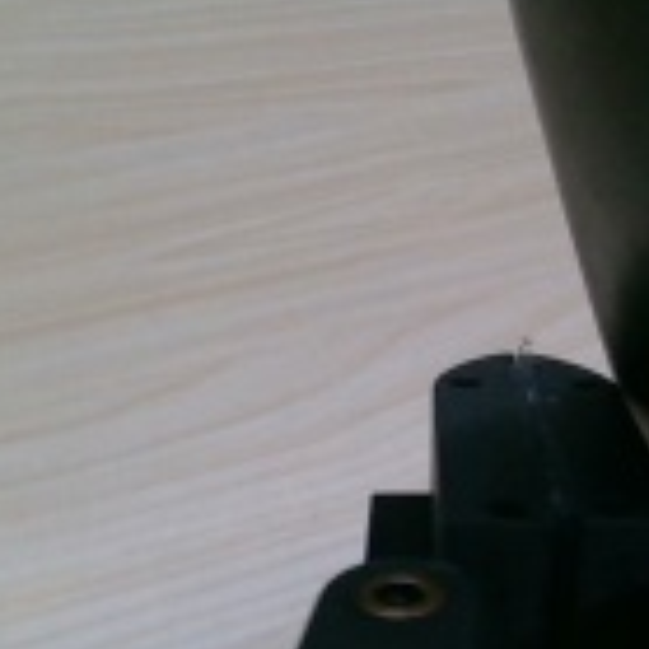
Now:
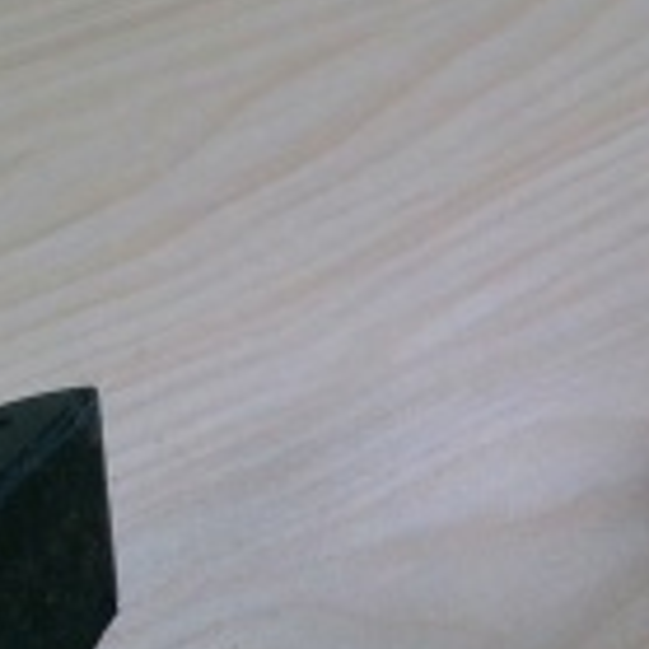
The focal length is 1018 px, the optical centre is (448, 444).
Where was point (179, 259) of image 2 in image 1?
[349, 445]
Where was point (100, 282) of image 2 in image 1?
[289, 456]
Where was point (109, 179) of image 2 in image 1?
[298, 380]
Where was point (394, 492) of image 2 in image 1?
hidden
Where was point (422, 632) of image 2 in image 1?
out of view
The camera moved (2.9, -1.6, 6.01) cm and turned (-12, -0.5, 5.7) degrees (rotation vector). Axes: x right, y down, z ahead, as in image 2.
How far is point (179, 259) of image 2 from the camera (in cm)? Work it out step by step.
In image 1: (349, 445)
Lens distortion: small
Corrected for the turn = (349, 445) rotated by (12, 0.5, -5.7) degrees = (346, 239)
Disparity in x = 346 − 179 = 167 px
Pixels from centre = 346 − 448 = -102 px
Depth = (focal length × move right − pixels from centre × move ahead) / disparity = (1018 × 2.9 − (-102) × 6.01) / 167 = (2952.2 − (-613.02)) / 167 = 3565.22 / 167 = 21.3 cm
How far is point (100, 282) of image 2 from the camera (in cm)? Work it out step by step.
In image 1: (289, 456)
Lens distortion: small
Corrected for the turn = (289, 456) rotated by (12, 0.5, -5.7) degrees = (287, 256)
Disparity in x = 287 − 100 = 187 px
Pixels from centre = 287 − 448 = -161 px
Depth = (focal length × move right − pixels from centre × move ahead) / disparity = (1018 × 2.9 − (-161) × 6.01) / 187 = (2952.2 − (-967.61)) / 187 = 3919.81 / 187 = 21.0 cm
